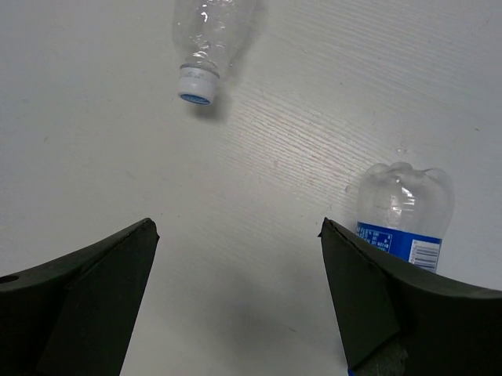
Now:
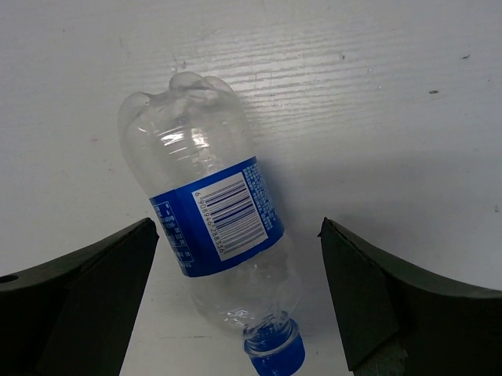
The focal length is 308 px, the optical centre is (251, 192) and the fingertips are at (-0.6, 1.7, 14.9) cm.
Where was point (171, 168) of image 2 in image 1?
[403, 218]
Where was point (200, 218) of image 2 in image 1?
[407, 257]
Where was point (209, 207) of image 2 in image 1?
[416, 254]
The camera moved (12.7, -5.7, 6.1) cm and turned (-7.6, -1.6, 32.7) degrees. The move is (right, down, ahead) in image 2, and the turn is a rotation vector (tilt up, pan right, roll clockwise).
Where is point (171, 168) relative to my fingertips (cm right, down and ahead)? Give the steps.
Same point in image 1: (403, 218)
Lens distortion: small
Without the rotation = (403, 218) rotated by (7.6, 1.6, -32.7) degrees = (394, 88)
Disparity in x = 394 − 171 = 223 px
Pixels from centre = 394 − 251 = 143 px
Depth = (focal length × move right − pixels from centre × move ahead) ÷ disparity = (308 × 12.7 − 143 × 6.1) ÷ 223 = (3911.6 − 872.3) ÷ 223 = 3039.3 ÷ 223 = 13.6 cm
Right of the camera = (x − centre x) × depth ÷ focal length = (171 − 251) × 13.6 ÷ 308 = -3.5 cm
Down from the camera = (y − centre y) × depth ÷ focal length = (168 − 192) × 13.6 ÷ 308 = -1.1 cm
From the fingertips = (right, down, depth) − fingertips = (-3.5, -1.1, 13.6) − (-0.6, 1.7, 14.9) = (-2.9, -2.8, -1.3) cm
Between the fingers? no
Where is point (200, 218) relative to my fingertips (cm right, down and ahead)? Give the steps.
Same point in image 1: (407, 257)
Lens distortion: small
Without the rotation = (407, 257) rotated by (7.6, 1.6, -32.7) degrees = (417, 120)
Disparity in x = 417 − 200 = 217 px
Pixels from centre = 417 − 251 = 166 px
Depth = (focal length × move right − pixels from centre × move ahead) ÷ disparity = (308 × 12.7 − 166 × 6.1) ÷ 217 = (3911.6 − 1012.6) ÷ 217 = 2899 ÷ 217 = 13.4 cm
Right of the camera = (x − centre x) × depth ÷ focal length = (200 − 251) × 13.4 ÷ 308 = -2.2 cm
Down from the camera = (y − centre y) × depth ÷ focal length = (218 − 192) × 13.4 ÷ 308 = 1.1 cm
From the fingertips = (right, down, depth) − fingertips = (-2.2, 1.1, 13.4) − (-0.6, 1.7, 14.9) = (-1.6, -0.6, -1.5) cm
Between the fingers? maybe
